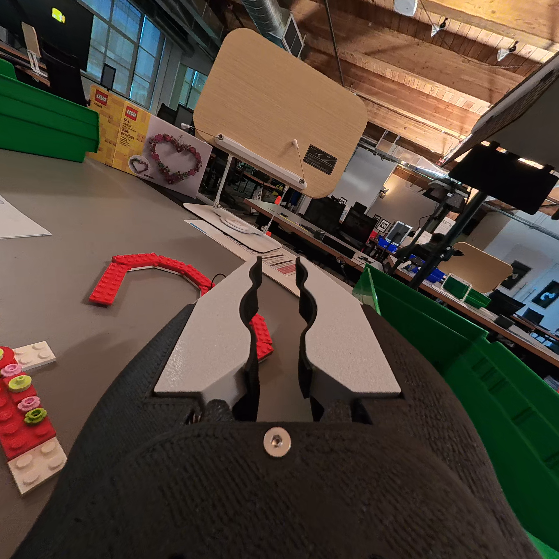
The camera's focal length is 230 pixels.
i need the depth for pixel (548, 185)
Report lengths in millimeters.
441 mm or so.
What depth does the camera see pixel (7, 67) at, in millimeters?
Pixel (7, 67) sits about 451 mm away.
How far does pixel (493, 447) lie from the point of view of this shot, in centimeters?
Its depth is about 25.6 cm.
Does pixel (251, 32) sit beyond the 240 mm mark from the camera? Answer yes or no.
yes
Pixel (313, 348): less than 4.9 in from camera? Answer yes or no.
yes
